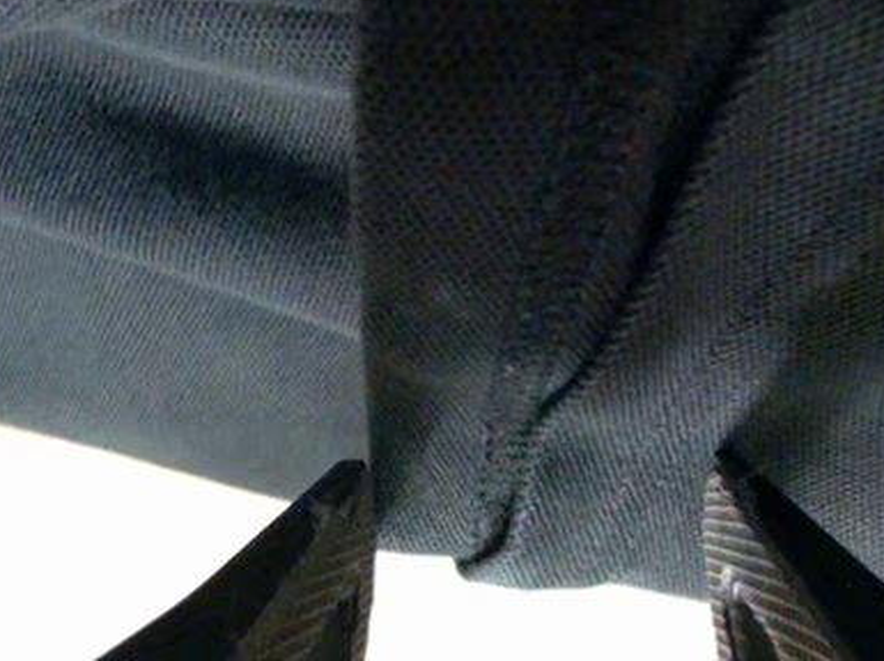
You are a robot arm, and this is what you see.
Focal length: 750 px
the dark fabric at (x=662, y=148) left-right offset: 0.013 metres right
